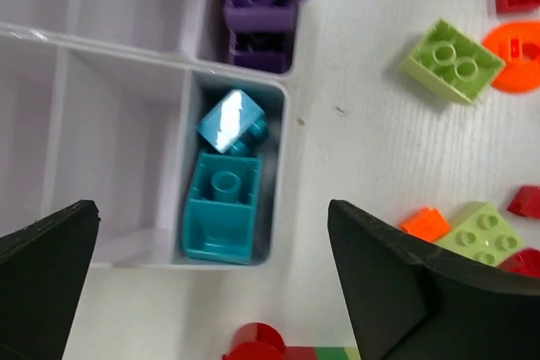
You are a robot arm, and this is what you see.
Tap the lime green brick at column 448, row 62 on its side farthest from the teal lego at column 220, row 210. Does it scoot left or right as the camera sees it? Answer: left
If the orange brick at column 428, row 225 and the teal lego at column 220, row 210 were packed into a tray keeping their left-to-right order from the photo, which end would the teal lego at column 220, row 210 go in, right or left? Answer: left
